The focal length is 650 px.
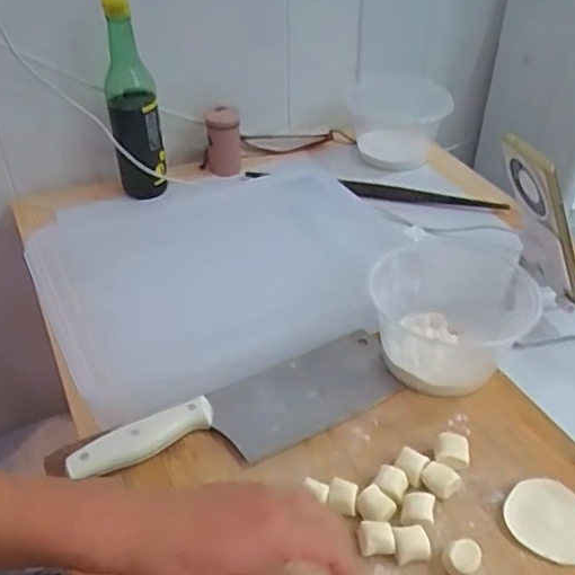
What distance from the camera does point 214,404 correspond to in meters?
0.548

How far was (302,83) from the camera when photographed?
107.5 centimetres

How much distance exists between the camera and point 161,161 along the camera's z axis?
0.829 m

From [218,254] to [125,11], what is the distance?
295mm

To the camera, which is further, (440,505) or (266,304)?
(266,304)

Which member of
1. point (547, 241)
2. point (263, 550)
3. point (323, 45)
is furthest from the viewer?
point (323, 45)

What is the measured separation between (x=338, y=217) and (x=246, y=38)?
0.298 metres

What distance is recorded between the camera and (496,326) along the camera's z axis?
578 millimetres

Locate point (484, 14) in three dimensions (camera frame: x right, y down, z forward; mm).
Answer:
(375, -519, 1277)

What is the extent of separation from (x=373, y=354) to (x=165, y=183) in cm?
38.8

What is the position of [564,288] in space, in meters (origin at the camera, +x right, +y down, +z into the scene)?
(0.263, 0.001, 0.622)

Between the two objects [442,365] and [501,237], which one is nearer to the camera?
[442,365]

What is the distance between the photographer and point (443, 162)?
954 mm

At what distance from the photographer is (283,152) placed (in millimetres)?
935

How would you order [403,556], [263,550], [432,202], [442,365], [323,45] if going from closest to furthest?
1. [263,550]
2. [403,556]
3. [442,365]
4. [432,202]
5. [323,45]

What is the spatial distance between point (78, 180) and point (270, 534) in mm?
597

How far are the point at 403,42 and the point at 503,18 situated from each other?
24.3 cm

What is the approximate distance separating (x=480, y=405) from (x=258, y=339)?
15.79 inches

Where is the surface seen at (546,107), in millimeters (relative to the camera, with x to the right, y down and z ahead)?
(501, -347, 1288)

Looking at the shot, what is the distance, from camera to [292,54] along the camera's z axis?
1011mm

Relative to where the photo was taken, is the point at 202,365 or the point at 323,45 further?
the point at 323,45

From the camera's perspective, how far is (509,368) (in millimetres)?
639

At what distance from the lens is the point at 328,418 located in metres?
0.533
